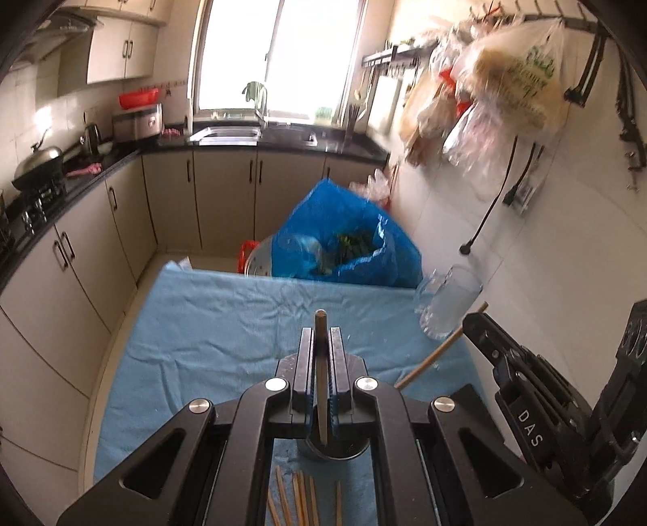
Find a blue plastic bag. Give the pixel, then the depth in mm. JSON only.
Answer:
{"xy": [348, 235], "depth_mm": 827}

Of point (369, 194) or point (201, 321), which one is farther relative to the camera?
point (369, 194)

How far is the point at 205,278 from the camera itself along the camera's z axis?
0.501 meters

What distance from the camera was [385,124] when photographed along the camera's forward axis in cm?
121.1

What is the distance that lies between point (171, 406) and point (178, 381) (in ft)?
0.153

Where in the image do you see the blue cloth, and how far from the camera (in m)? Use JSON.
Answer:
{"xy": [210, 324], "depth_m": 0.424}

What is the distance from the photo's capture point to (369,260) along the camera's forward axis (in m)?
0.606

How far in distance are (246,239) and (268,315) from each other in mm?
1172

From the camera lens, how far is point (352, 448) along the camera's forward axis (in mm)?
237

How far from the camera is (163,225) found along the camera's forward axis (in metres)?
1.391

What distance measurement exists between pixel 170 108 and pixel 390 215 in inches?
68.10

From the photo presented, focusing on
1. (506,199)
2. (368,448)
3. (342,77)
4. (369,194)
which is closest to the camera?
(368,448)

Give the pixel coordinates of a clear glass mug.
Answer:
[447, 302]

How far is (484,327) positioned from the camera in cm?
13.9

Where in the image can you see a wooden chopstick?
[320, 364]

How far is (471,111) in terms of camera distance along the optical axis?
1.404 feet

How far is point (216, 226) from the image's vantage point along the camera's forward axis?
1450 millimetres

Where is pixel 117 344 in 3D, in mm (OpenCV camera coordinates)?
(-1102, 399, 959)

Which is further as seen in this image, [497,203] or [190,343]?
[497,203]

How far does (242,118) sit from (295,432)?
1935 mm

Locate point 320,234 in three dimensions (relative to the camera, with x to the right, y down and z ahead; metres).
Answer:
(-0.003, -0.113, 0.766)

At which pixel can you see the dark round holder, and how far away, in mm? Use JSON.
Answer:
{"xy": [334, 451], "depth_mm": 229}
